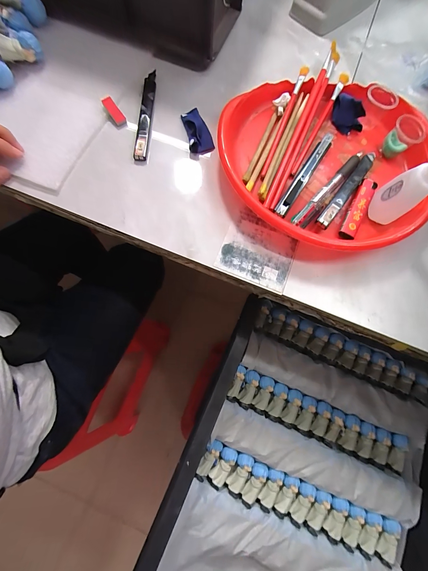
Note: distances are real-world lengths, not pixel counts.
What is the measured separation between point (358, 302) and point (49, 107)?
445 mm

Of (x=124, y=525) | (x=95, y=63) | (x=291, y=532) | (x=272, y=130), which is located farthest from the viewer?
(x=124, y=525)

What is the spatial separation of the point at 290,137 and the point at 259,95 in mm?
69

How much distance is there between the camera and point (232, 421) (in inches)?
16.38

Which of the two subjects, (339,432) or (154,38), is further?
(339,432)

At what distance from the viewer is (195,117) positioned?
313 mm

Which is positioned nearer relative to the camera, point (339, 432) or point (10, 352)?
point (10, 352)

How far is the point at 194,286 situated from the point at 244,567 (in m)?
0.82

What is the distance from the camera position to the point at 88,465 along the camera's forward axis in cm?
84.1

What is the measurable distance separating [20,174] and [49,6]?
25.8 cm

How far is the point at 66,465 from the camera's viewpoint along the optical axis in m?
0.83

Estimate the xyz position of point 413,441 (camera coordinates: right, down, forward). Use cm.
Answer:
(35.0, 27.4, 43.4)

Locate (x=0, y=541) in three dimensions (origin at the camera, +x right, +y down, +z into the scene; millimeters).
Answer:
(-630, 755, 731)

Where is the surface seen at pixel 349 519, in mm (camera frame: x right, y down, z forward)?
(220, 380, 403)

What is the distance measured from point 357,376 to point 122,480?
0.83 meters

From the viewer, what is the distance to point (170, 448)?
2.802ft

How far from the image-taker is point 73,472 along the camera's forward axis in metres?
0.83

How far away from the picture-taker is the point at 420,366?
1.555ft

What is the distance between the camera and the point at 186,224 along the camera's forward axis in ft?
0.94

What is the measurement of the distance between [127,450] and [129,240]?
0.87m

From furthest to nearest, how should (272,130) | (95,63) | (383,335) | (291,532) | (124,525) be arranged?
1. (124,525)
2. (291,532)
3. (95,63)
4. (272,130)
5. (383,335)

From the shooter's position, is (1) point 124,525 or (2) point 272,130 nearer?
(2) point 272,130

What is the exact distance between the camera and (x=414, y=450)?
43.3 cm
